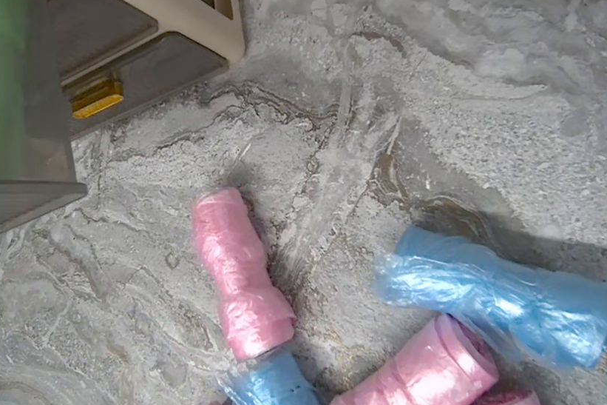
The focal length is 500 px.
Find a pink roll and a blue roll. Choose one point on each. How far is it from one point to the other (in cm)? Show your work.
Pink roll: at (441, 372), depth ≈ 24.3 cm
Blue roll: at (540, 314), depth ≈ 22.6 cm
Offset across the image ≈ 4.9 cm
Depth offset = 24.3 - 22.6 = 1.7 cm
Distance = √(offset across the image² + depth offset²) = √(4.9² + 1.7²) = 5.2 cm
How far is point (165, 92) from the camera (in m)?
0.381
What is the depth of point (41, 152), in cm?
20.6
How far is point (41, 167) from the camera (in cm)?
20.4
